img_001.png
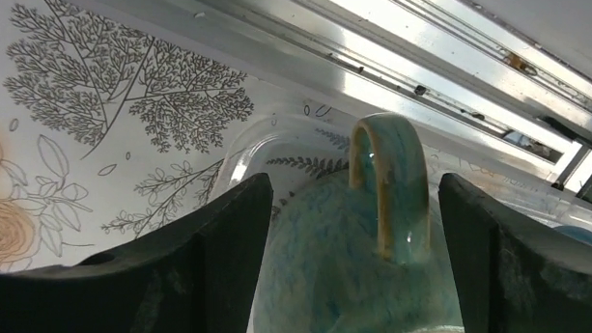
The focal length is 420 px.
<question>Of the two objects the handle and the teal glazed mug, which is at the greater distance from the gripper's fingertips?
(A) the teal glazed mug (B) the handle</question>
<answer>A</answer>
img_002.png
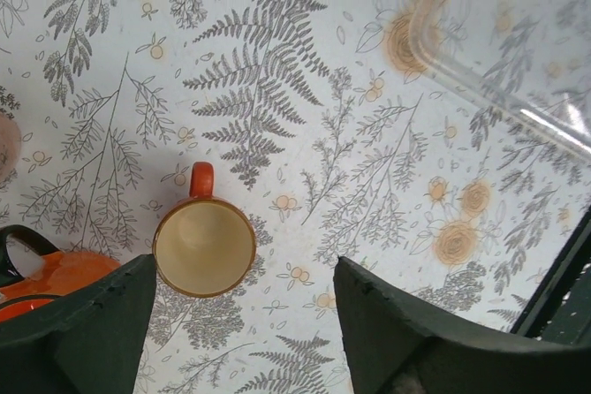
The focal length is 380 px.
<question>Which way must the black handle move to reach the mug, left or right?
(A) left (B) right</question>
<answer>B</answer>
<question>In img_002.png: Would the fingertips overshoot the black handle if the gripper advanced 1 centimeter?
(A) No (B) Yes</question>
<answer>A</answer>
